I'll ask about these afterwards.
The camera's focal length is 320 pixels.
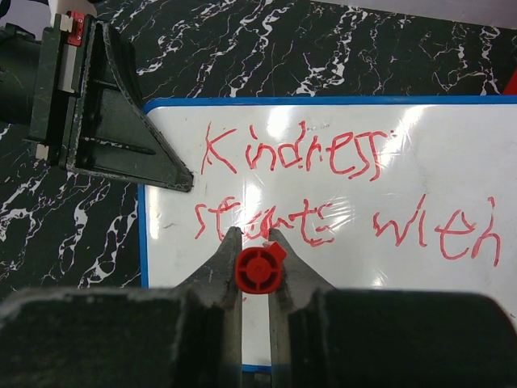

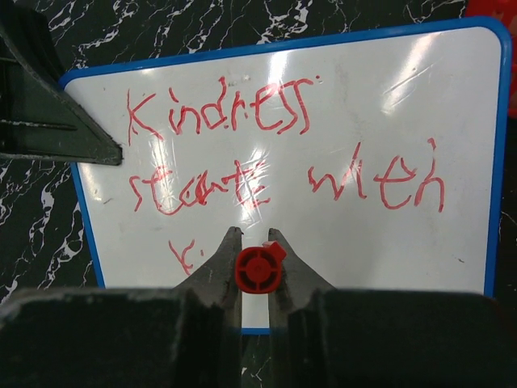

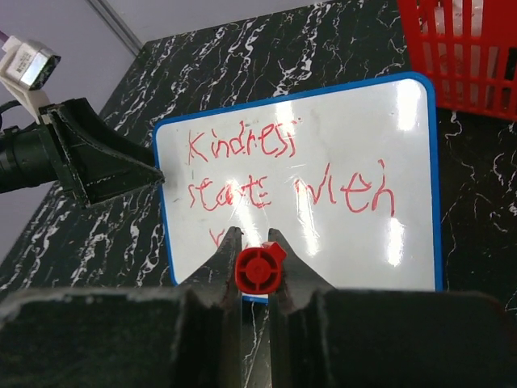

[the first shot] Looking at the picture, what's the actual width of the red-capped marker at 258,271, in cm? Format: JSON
{"result_cm": 1.3}

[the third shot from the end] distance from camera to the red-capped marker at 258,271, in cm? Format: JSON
{"result_cm": 9.3}

